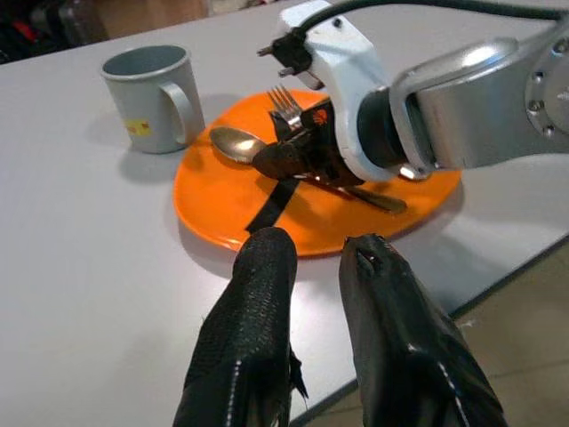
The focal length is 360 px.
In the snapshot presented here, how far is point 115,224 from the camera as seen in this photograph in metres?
0.280

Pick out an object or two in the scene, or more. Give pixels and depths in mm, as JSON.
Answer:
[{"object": "black strip", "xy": [275, 204], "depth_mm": 275}]

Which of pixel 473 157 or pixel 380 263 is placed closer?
pixel 380 263

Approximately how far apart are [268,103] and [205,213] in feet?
0.524

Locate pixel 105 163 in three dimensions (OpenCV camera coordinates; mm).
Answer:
(-172, -51, 341)

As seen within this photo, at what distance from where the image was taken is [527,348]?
0.852 m

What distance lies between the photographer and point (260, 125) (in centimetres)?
35.5

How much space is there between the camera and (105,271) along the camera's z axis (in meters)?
0.248

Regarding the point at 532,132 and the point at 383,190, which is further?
the point at 383,190

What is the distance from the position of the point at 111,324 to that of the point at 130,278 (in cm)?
3.3

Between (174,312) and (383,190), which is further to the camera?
(383,190)

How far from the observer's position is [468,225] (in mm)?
255

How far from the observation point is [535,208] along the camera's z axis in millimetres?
263

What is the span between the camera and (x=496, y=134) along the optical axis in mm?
155

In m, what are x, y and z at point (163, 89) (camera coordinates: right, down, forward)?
(-0.101, -0.105, 0.295)

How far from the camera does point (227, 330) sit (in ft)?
0.204

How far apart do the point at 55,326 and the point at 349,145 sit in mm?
208

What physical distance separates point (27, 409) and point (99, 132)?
0.910ft
